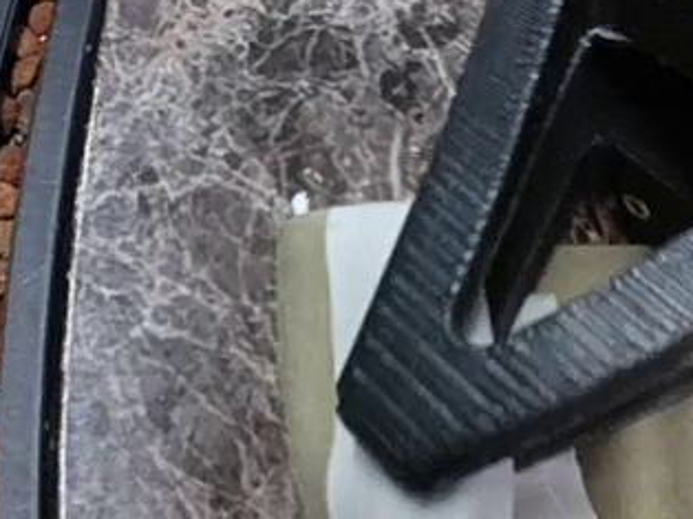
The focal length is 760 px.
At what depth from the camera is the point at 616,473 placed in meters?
0.12

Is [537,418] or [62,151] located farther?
[62,151]

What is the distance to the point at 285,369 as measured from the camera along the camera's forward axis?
0.12m

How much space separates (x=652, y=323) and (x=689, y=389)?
29 mm

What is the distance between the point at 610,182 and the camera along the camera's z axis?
115 millimetres

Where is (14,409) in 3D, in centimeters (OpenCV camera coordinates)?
(-5.6, 2.5, 11.7)

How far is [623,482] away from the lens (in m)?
0.12

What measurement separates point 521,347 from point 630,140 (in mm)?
45

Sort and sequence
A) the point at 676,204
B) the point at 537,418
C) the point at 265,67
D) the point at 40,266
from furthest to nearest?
the point at 265,67 > the point at 40,266 > the point at 676,204 > the point at 537,418

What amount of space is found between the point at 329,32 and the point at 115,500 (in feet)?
0.33

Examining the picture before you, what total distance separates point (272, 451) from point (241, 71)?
73mm

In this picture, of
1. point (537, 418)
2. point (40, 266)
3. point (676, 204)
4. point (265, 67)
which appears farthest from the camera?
point (265, 67)

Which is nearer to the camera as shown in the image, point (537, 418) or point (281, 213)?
point (537, 418)

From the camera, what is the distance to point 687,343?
7.2 centimetres

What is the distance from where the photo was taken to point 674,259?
72 millimetres

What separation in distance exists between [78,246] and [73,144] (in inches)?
0.80

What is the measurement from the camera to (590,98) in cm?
10.4

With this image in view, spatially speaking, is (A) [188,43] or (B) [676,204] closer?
(B) [676,204]

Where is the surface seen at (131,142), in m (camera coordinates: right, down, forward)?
(-0.040, -0.022, 0.137)

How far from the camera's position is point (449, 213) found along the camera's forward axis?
0.08m

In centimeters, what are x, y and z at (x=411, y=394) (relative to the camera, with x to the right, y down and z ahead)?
(0.7, 1.5, 8.2)

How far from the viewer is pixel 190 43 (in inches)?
5.73
